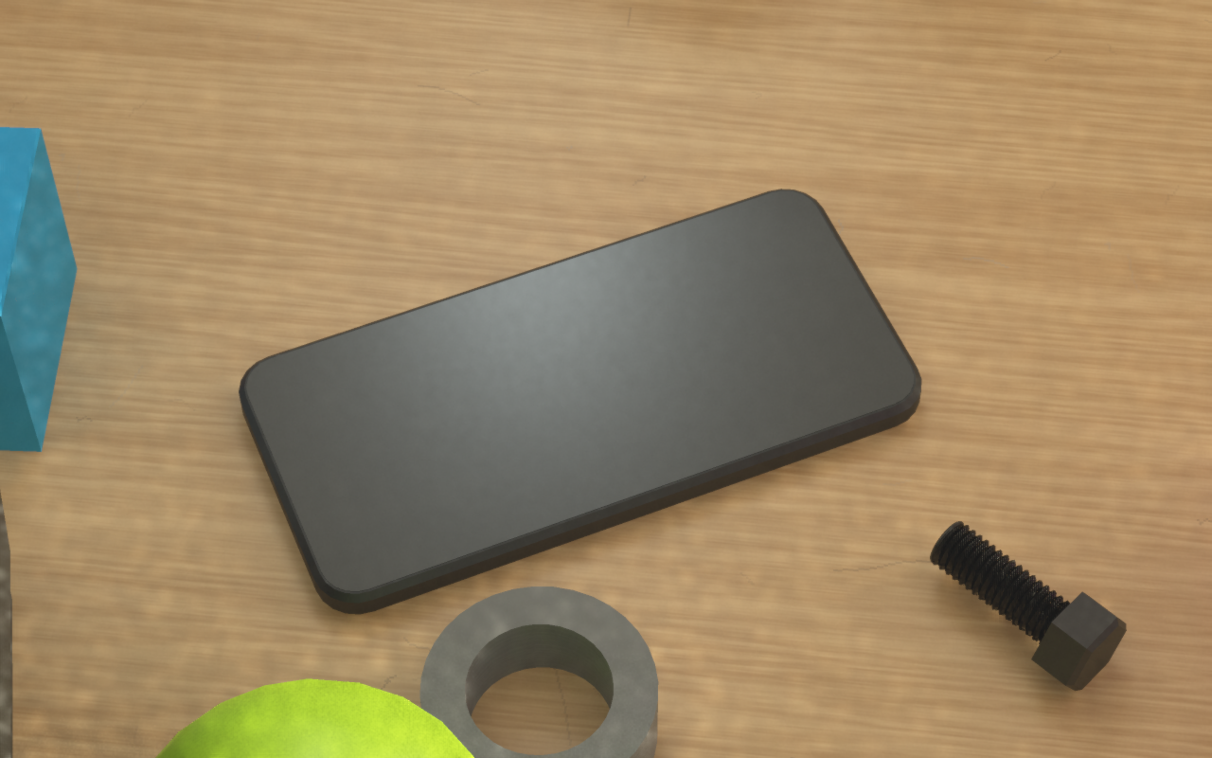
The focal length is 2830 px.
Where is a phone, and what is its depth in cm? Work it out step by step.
Pixel: (574, 398)
Edge pixels: (278, 499), (870, 289)
Apparent size = sqrt((870 - 278)^2 + (499 - 289)^2) = 628 px
Real size: about 15.1 cm
Depth = focal length * real size / apparent size = 2830 * 15.1 / 628 = 68.0 cm
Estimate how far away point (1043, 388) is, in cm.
67.5
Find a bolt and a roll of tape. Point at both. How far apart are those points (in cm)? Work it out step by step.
Bolt: at (1033, 607), depth: about 62.5 cm
Roll of tape: at (544, 641), depth: about 62.2 cm
Offset in the image plane: about 10.8 cm
Depth offset = 62.5 - 62.2 = 0.3 cm
Total distance = sqrt(offset in the image plane^2 + depth offset^2) = sqrt(10.8^2 + 0.3^2) = 10.8 cm
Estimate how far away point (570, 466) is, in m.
0.653
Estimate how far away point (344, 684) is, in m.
0.560
